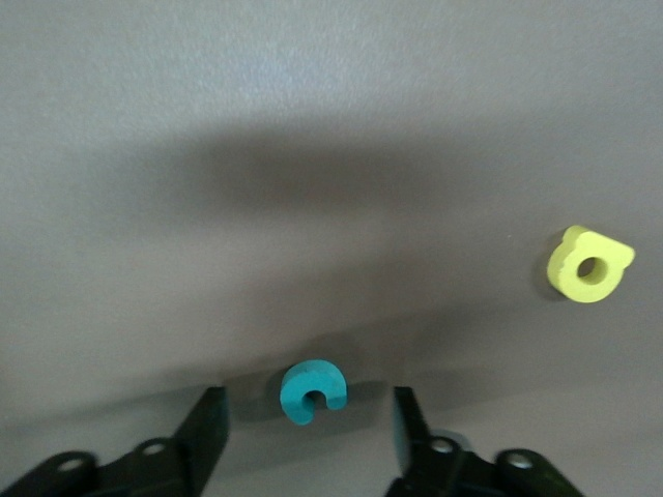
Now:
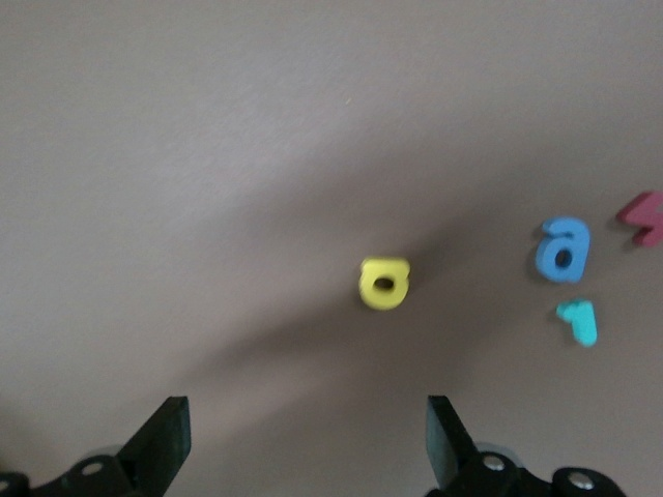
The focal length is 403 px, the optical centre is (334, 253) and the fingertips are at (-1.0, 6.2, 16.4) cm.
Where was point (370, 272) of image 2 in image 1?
[584, 247]
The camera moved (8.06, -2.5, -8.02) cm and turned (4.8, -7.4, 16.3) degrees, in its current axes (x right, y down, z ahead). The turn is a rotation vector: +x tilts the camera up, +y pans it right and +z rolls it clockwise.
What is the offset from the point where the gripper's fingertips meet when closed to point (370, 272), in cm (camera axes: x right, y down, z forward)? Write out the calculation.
Match in image 1: (584, 247)
Lens distortion: small
Corrected for the turn = (584, 247) rotated by (-4.8, 7.4, -16.3) degrees = (652, 197)
Shift in x = 652 - 370 = 282 px
Pixels from centre = 652 - 334 = 318 px
Depth = (focal length * move right - pixels from centre * move ahead) / shift = (403 * 8.06 - 318 * (-8.02)) / 282 = (3248.18 - (-2550.36)) / 282 = 5798.54 / 282 = 20.6 cm
Right of the camera = (x - centre x) * depth / focal length = (370 - 334) * 20.6 / 403 = 1.8 cm
Down from the camera = (y - centre y) * depth / focal length = (272 - 253) * 20.6 / 403 = 1.0 cm
From the fingertips = (right, down, depth) - fingertips = (1.8, 1.0, 20.6) - (-1.0, 6.2, 16.4) = (2.8, -5.2, 4.2) cm
Would closing now pinch that exact spot? no
